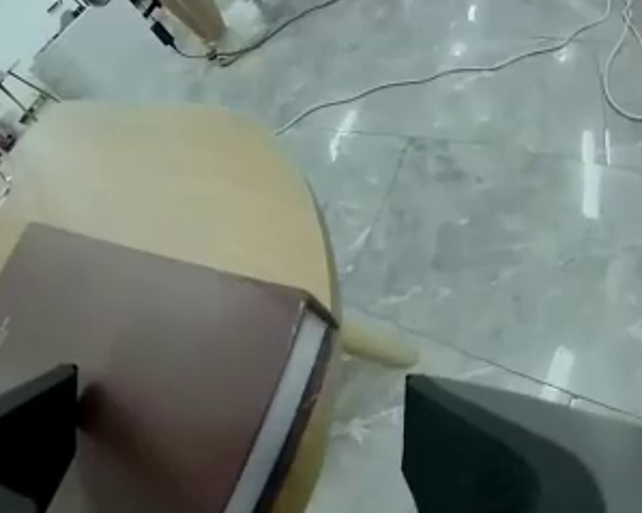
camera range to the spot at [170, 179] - 0.18 m
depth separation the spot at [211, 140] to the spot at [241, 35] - 1.14 m
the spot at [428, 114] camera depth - 0.70 m
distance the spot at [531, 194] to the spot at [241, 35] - 1.42 m
